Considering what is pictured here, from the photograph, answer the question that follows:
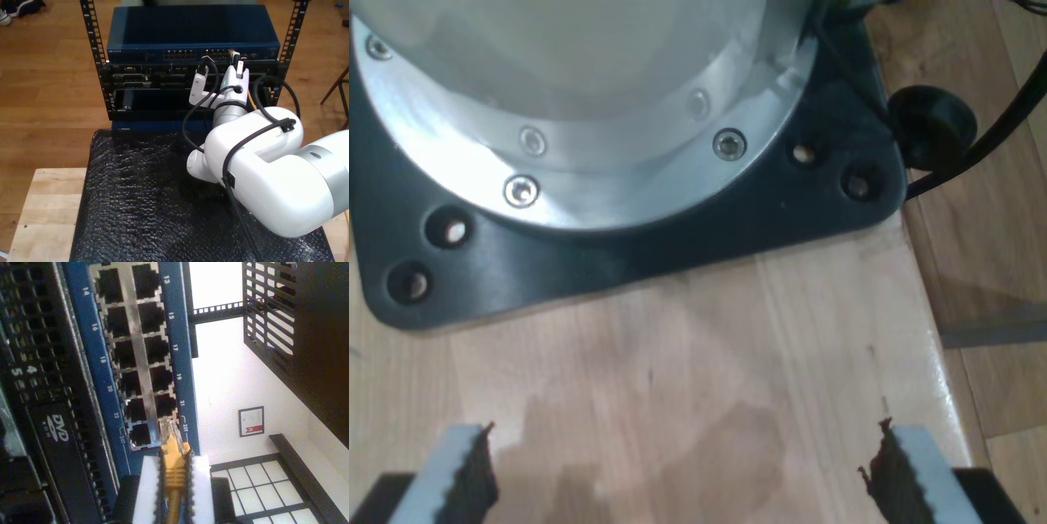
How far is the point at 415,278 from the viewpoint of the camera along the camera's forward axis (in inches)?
6.88

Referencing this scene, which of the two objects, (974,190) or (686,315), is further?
(974,190)

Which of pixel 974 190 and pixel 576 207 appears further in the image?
pixel 974 190

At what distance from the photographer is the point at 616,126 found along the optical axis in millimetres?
154

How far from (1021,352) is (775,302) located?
798 millimetres

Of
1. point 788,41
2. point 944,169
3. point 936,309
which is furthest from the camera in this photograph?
point 936,309

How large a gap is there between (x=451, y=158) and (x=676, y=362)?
0.076m

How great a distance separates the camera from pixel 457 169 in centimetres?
16.6

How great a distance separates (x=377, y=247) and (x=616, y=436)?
0.257ft

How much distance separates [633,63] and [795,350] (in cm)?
8.7

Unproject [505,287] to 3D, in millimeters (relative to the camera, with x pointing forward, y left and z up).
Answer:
(173, 50, -5)

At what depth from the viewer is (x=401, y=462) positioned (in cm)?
17.1

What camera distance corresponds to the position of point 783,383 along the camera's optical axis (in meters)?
0.175

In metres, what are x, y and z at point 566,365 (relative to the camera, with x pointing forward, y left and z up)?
(0.174, 0.035, -0.026)

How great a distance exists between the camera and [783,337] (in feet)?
0.578

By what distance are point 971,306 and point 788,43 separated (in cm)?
80.1

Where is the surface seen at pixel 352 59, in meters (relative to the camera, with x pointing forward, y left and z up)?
(0.179, 0.092, 0.055)

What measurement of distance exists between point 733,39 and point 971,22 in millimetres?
949

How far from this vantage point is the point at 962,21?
0.957 meters

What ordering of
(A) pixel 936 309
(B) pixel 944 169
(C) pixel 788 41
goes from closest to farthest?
(C) pixel 788 41 → (B) pixel 944 169 → (A) pixel 936 309

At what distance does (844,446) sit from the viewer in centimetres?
17.3

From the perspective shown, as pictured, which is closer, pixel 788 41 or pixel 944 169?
pixel 788 41

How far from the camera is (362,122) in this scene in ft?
0.581
